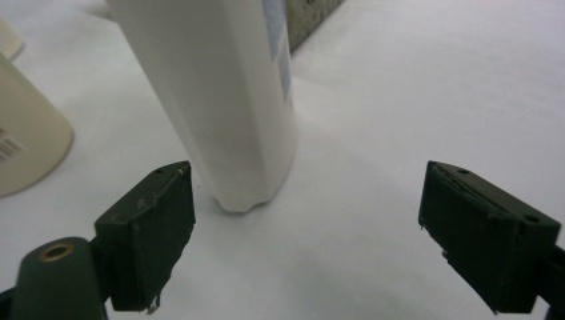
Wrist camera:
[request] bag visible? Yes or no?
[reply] No.
[request] Along the viewing direction, how far away is the white bottle seen at <228, 100>?
[reply] 117mm.
